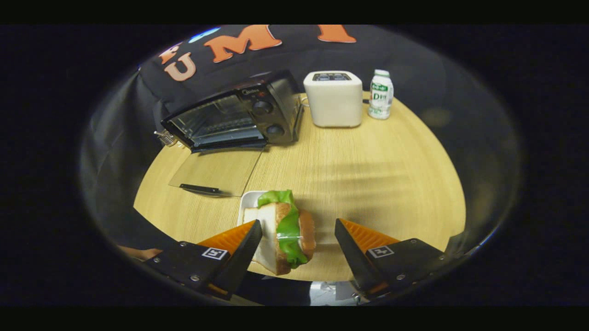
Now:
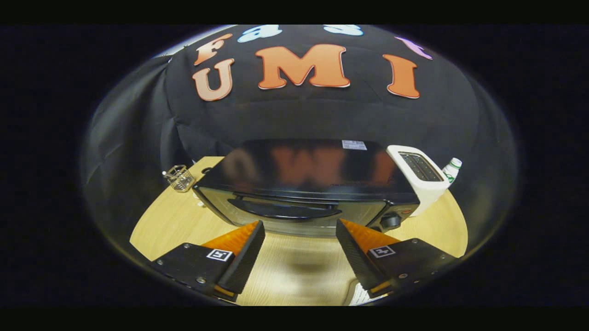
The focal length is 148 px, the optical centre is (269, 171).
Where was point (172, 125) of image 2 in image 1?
[161, 105]
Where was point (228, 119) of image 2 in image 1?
[198, 89]
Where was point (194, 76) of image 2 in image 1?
[165, 69]
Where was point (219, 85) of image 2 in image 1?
[186, 69]
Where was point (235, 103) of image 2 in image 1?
[202, 76]
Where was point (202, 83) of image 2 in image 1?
[173, 71]
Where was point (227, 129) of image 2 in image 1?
[200, 96]
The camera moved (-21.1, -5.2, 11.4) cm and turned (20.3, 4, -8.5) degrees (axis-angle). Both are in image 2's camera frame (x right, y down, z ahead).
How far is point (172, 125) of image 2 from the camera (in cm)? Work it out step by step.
In image 1: (161, 105)
Lens distortion: too large to triangulate
Depth ≈ 70.9 cm
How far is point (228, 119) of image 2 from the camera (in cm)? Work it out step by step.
In image 1: (198, 89)
Lens distortion: too large to triangulate
Depth ≈ 62.2 cm
